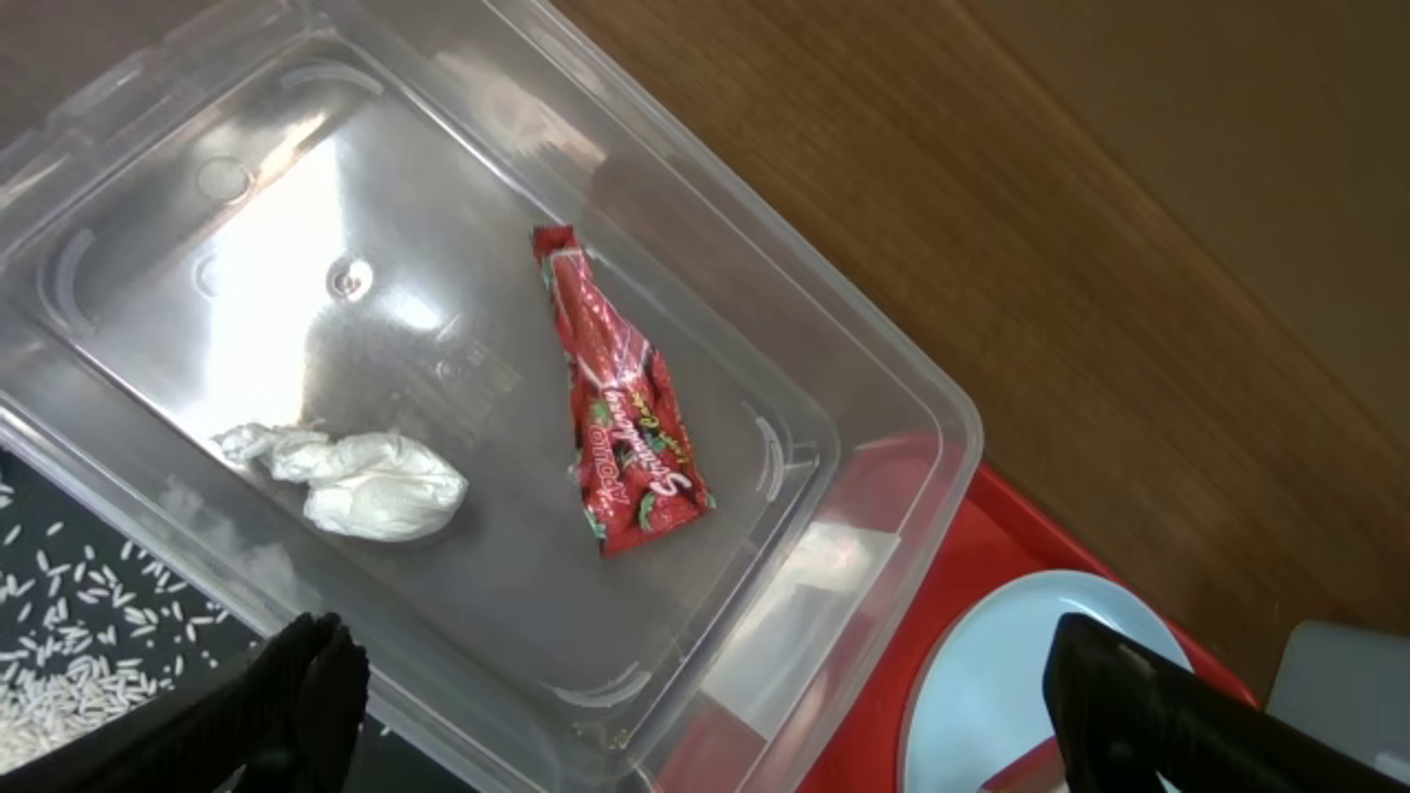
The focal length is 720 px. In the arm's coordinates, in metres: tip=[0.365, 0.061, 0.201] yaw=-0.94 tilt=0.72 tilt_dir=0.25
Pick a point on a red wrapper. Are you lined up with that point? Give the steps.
Red wrapper: pixel (640, 476)
Going straight down, the gripper lands at: (541, 580)
Gap right in the picture ≈ 0.036 m
Gap up in the picture ≈ 0.042 m
Picture right, in the arm's axes = (cos(yaw), sin(yaw)) = (cos(-0.94), sin(-0.94)) = (0.590, -0.808)
Picture up, in the arm's axes = (-sin(yaw), cos(yaw)) = (0.808, 0.590)
Move = gap right × picture right + gap up × picture up = 0.036 × (0.590, -0.808) + 0.042 × (0.808, 0.590) = (0.055, -0.004) m
New position = tip + move = (0.365, 0.061) + (0.055, -0.004) = (0.420, 0.057) m
Length of the move = √(0.055² + (-0.004)²) = 0.055 m
Lined up (within 0.02 m)? 0.055 ≥ 0.02, so no
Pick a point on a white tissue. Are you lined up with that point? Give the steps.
White tissue: pixel (384, 487)
Going straight down, the gripper lands at: (541, 580)
Gap right in the picture ≈ -0.059 m
Gap up in the picture ≈ 0.033 m
Picture right, in the arm's axes = (cos(yaw), sin(yaw)) = (cos(-0.94), sin(-0.94)) = (0.590, -0.808)
Picture up, in the arm's axes = (-sin(yaw), cos(yaw)) = (0.808, 0.590)
Move = gap right × picture right + gap up × picture up = -0.059 × (0.590, -0.808) + 0.033 × (0.808, 0.590) = (-0.008, 0.067) m
New position = tip + move = (0.365, 0.061) + (-0.008, 0.067) = (0.357, 0.128) m
Length of the move = √((-0.008)² + 0.067²) = 0.067 m
Lined up (within 0.02 m)? 0.067 ≥ 0.02, so no
